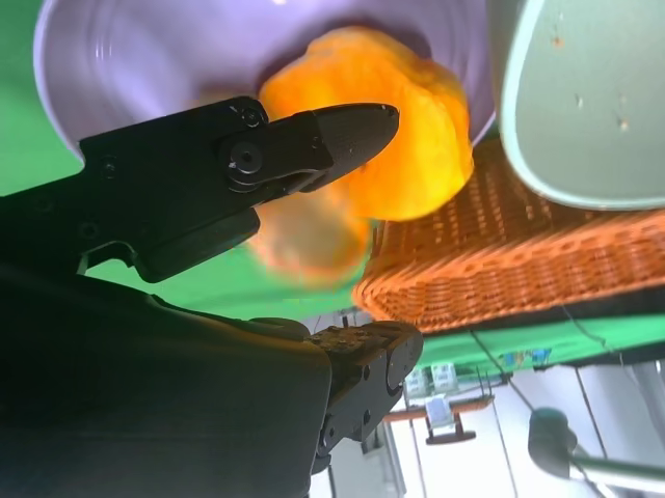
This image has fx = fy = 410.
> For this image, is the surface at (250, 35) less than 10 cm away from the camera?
nope
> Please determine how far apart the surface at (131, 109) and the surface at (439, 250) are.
~16.4 cm
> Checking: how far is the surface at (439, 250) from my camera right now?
~21.9 cm
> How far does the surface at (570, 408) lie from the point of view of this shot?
~162.0 cm
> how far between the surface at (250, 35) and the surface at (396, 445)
~143.2 cm
